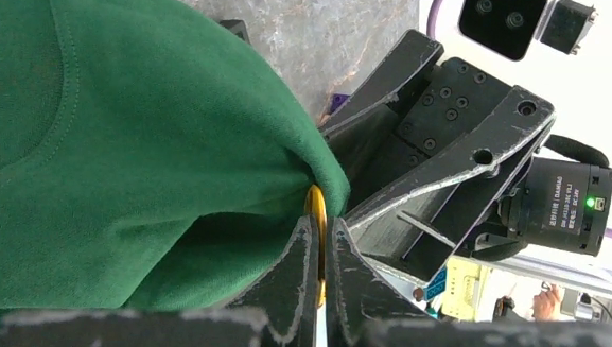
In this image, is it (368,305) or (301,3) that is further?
(301,3)

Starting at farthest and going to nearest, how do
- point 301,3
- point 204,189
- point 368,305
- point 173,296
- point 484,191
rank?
point 301,3
point 484,191
point 173,296
point 204,189
point 368,305

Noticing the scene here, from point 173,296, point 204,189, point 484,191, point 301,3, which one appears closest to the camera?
point 204,189

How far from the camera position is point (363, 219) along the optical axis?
16.1 centimetres

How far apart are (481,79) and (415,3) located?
0.552 m

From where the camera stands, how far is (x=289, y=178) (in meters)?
0.161

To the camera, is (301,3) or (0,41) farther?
(301,3)

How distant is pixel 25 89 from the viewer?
15.7 centimetres

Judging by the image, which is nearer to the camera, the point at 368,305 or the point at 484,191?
the point at 368,305

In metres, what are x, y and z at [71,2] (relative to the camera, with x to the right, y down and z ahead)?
(-0.085, -0.062, 0.169)

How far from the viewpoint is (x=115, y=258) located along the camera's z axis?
15.0 cm

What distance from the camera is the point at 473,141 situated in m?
0.195

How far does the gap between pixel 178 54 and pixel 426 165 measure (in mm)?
104

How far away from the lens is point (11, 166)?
0.483 ft

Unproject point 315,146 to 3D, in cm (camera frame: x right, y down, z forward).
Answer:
(0.4, -0.9, 15.9)

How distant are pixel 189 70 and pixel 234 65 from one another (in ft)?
0.057

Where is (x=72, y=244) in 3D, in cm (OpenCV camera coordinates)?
(-7.1, 2.2, 14.4)

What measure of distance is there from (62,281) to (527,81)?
29.55 inches

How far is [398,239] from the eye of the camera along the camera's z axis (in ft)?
0.654

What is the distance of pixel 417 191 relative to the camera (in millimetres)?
175

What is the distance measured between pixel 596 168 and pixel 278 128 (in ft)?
0.691

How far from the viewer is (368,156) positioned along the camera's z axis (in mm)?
231

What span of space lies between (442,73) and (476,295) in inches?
37.55
